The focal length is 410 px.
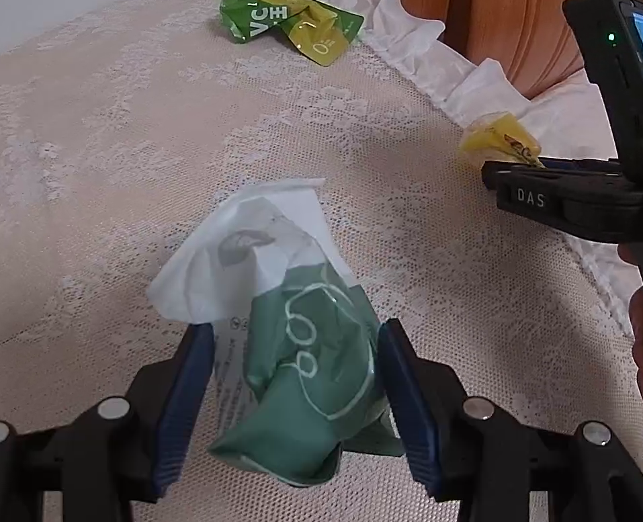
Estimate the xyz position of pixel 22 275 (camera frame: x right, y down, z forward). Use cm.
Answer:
(-17.6, 1.2, 19.9)

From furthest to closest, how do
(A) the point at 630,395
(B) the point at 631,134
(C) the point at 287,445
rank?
(A) the point at 630,395
(B) the point at 631,134
(C) the point at 287,445

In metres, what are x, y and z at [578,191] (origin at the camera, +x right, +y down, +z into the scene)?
(0.102, -0.025, 0.139)

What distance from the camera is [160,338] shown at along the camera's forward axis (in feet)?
0.65

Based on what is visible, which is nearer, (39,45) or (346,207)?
(346,207)

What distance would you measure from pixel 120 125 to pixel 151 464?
0.832 feet

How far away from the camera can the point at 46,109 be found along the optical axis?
0.25 meters

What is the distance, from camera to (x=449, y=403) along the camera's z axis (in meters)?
0.08

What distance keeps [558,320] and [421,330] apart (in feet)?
0.31

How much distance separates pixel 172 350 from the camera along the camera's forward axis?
0.642 ft

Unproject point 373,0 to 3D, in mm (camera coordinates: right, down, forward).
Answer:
(54, -248, 338)

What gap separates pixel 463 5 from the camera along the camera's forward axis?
0.43 m

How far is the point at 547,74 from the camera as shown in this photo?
73.1 centimetres

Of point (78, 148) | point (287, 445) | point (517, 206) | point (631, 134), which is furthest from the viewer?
point (78, 148)

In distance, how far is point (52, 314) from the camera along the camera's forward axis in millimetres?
193

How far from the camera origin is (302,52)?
11.93 inches

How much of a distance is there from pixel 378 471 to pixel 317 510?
0.03 meters

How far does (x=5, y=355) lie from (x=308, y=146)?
228mm

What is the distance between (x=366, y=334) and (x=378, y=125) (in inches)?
7.89

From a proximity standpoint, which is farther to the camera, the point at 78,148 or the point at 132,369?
the point at 78,148

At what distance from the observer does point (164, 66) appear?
0.930ft

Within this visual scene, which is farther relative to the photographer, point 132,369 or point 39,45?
point 39,45

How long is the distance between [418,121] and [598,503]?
0.897 feet
